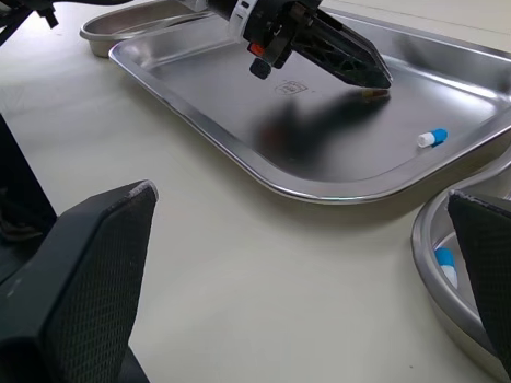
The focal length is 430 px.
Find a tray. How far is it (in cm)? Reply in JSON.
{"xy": [358, 135], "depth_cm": 26.5}
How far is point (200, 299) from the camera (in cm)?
17.2
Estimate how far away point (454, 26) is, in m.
0.41
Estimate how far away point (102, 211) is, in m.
0.07
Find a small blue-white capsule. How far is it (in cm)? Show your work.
Location: (438, 134)
Endpoints: (418, 143), (446, 133)
Size in the image = √((446 - 418)² + (143 - 133)²) = 30 px
True size ≈ 1.7 cm
Distance = focal length × true size / size in the image = 430 × 1.7 / 30 = 24.4 cm
